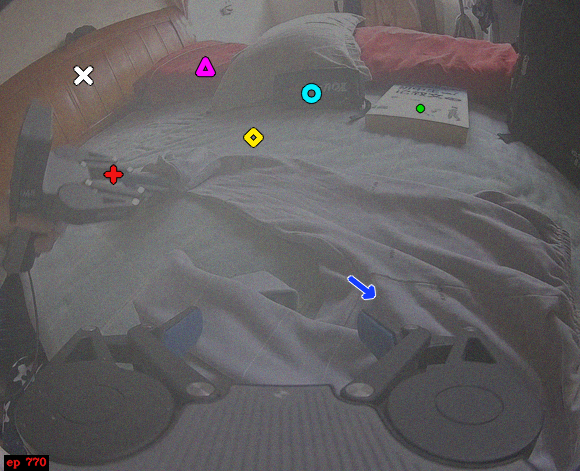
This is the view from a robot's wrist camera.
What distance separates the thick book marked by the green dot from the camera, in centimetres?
Around 40.3 centimetres
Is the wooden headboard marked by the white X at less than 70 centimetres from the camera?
No
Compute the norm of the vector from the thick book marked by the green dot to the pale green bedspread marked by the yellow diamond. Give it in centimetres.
Around 32.4 centimetres
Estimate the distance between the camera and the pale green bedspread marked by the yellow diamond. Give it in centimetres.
Around 47.9 centimetres
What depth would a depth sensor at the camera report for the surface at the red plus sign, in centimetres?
Around 26.3 centimetres
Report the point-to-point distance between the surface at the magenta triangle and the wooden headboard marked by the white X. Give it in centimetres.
Around 68.6 centimetres
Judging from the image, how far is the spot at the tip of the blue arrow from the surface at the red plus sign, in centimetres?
Around 30.0 centimetres
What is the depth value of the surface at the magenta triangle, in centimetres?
Around 82.5 centimetres
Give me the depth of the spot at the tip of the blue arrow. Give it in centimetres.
Around 19.1 centimetres
